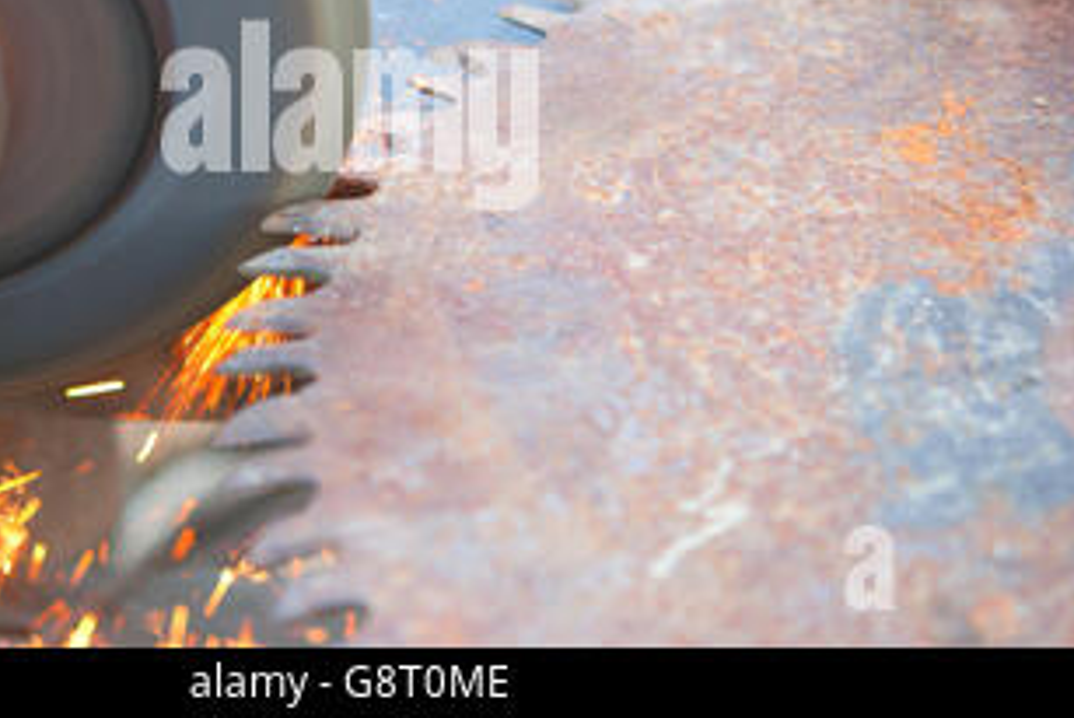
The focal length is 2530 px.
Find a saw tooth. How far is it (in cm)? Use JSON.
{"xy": [274, 362], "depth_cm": 52.0}
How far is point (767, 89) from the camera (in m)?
0.584
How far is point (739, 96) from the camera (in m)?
0.582
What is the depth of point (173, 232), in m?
0.564
